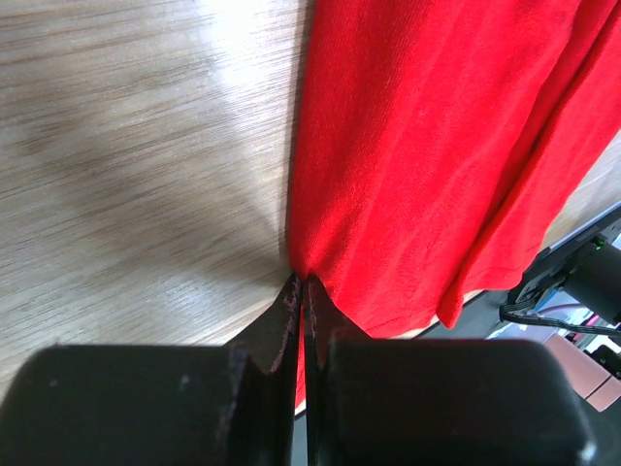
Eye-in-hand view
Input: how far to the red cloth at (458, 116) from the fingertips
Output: 8.7 centimeters
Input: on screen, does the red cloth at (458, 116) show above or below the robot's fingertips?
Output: above
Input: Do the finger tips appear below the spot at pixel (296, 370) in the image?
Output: no
